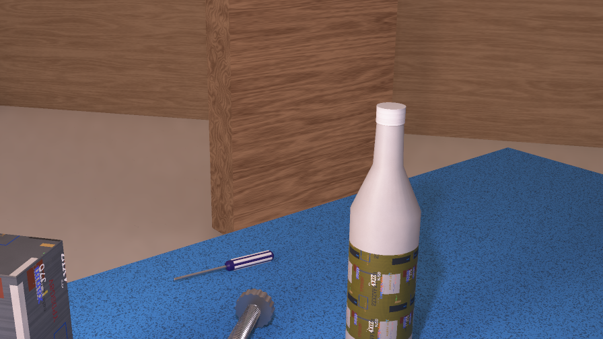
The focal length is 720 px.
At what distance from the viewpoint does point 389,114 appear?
723mm

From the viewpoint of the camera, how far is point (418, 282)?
1009mm

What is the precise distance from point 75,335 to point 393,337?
0.39m

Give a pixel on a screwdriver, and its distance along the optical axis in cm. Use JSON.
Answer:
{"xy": [238, 263], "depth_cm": 103.0}

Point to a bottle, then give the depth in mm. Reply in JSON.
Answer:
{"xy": [383, 239], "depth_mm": 743}

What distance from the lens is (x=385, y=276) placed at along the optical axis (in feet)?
2.48

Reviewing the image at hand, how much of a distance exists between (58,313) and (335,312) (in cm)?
38.4

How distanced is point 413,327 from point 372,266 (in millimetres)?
181

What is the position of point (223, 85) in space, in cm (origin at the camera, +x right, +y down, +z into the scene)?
(-28.2, -30.6, 259.9)

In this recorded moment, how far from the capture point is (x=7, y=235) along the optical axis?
0.66 metres

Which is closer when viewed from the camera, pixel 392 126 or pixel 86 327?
pixel 392 126

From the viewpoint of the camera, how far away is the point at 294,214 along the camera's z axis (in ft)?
4.05

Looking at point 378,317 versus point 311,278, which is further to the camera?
point 311,278

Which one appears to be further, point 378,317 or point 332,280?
point 332,280

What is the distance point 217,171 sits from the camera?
9.053ft

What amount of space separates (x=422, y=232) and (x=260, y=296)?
15.27 inches

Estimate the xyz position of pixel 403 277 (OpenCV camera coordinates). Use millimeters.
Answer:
(109, 115, 763)

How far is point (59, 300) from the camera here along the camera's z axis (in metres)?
0.66

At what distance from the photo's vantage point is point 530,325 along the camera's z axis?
35.62 inches

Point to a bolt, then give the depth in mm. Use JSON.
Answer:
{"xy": [252, 313], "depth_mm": 862}
